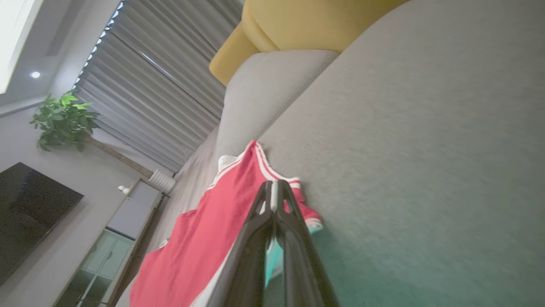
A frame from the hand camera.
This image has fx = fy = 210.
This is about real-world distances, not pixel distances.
Please determine how far apart the spot at (x=48, y=105) and the spot at (x=212, y=48) are.
Answer: 228 cm
Looking at this photo, what's the depth of the spot at (x=48, y=105)?
Answer: 253 cm
Tell me the distance from the camera to the spot at (x=486, y=111).
Answer: 14 cm
Need depth of the spot at (x=124, y=104) from the camera.
Answer: 336 cm
Figure out whether the spot at (x=210, y=30) or the spot at (x=353, y=131) is nearer the camera.
Answer: The spot at (x=353, y=131)
Along the viewing direction, how far away is the spot at (x=127, y=132)?
Answer: 358 cm
What is the depth value of the spot at (x=212, y=48)?
Answer: 317 cm
How far off is the spot at (x=127, y=132) from the spot at (x=486, y=111)?
Answer: 439 cm
